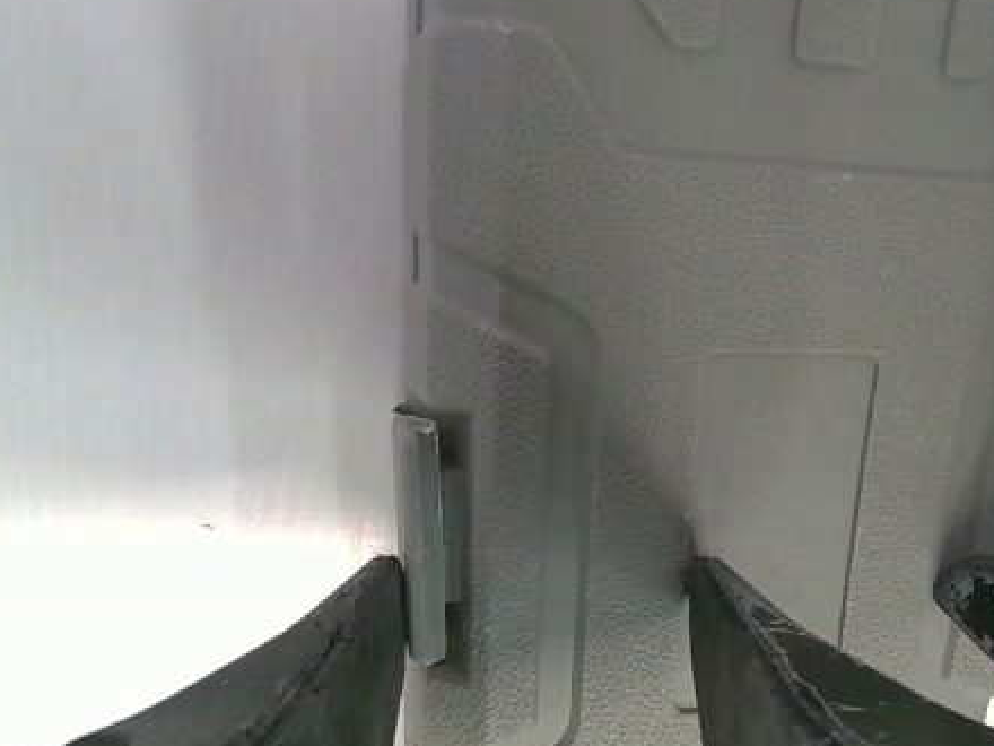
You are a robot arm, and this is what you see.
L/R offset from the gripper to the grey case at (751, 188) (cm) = 3 to the right
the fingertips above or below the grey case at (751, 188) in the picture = below
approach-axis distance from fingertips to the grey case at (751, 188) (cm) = 4
